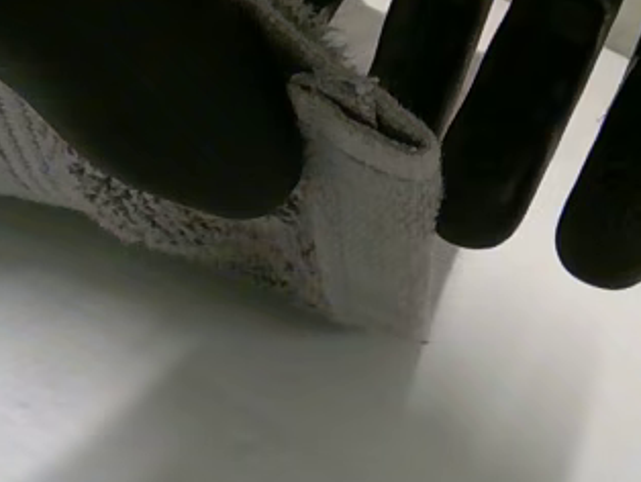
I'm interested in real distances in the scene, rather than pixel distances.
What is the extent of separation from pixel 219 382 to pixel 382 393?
41mm

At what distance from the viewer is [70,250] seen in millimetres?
194

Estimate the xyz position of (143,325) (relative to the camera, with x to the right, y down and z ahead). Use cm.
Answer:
(-4.0, 1.9, 18.5)

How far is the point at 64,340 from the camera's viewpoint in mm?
176

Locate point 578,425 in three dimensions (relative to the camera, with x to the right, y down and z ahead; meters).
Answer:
(0.069, 0.049, 0.210)

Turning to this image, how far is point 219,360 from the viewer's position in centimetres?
18.4

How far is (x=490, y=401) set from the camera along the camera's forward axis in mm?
206

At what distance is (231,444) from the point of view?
0.550 ft

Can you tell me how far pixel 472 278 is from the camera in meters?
0.247

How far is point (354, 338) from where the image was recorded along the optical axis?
0.205 m

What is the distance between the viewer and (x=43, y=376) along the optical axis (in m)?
0.166

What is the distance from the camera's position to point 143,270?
0.646 feet

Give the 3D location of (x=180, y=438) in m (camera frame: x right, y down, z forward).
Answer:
(-0.028, 0.040, 0.165)

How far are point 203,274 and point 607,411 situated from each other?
117 millimetres
